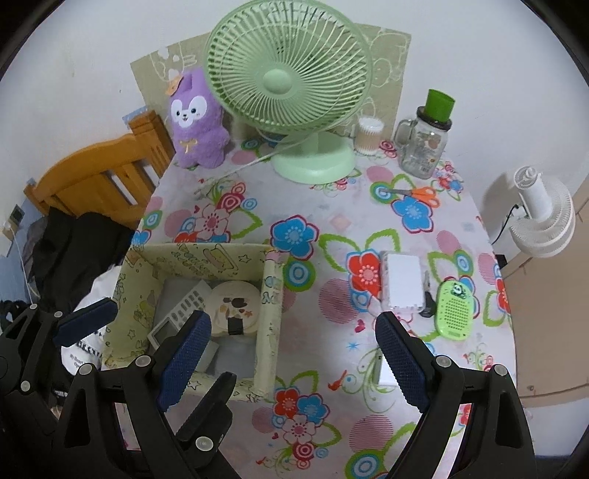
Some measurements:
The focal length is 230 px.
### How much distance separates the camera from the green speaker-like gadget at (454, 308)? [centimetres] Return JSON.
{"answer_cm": 26.5}

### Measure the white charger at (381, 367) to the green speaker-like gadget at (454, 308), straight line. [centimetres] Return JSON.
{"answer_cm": 15.0}

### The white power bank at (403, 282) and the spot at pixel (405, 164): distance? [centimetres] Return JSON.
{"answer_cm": 27.1}

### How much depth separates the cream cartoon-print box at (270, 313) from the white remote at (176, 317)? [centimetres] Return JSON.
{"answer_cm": 6.3}

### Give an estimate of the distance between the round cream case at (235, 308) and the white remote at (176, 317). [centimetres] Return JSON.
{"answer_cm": 9.0}

